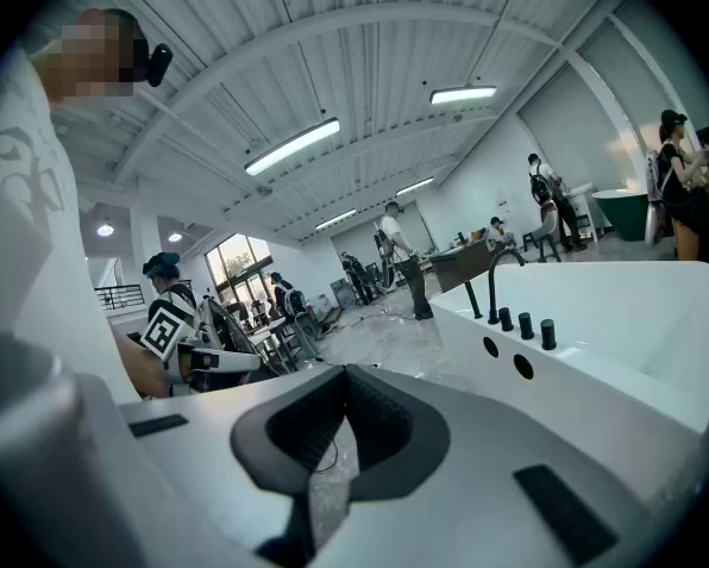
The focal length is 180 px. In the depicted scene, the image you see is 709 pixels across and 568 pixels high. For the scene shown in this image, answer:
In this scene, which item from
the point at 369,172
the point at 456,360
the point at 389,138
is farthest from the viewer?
the point at 369,172

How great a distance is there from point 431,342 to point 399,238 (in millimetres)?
1418

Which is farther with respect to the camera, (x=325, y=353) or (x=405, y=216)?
(x=405, y=216)

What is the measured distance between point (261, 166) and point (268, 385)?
2.400 metres

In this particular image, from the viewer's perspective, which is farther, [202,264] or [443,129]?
[202,264]

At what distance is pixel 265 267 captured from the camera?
4334mm

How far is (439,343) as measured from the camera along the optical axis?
5.625ft

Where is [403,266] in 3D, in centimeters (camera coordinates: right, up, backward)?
(71.0, 25.6, -252.8)

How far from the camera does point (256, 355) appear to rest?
24.9 centimetres

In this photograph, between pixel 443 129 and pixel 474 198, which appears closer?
pixel 443 129

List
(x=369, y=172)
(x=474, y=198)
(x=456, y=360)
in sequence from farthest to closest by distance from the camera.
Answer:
(x=474, y=198)
(x=369, y=172)
(x=456, y=360)

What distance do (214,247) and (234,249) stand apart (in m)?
0.619

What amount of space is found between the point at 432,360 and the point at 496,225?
384.0 cm

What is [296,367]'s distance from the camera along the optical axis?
2615 mm

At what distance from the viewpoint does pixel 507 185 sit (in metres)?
2.929

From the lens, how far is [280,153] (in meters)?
1.663

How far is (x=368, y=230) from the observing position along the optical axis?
4.723m

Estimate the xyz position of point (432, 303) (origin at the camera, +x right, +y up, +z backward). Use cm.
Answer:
(59.2, -14.6, -130.5)

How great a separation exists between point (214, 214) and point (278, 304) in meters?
1.903

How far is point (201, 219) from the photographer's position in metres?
2.232

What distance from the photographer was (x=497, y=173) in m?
3.014

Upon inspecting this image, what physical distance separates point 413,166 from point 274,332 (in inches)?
192.78

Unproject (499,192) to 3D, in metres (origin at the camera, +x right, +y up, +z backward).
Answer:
(3.354, 2.095, -3.238)
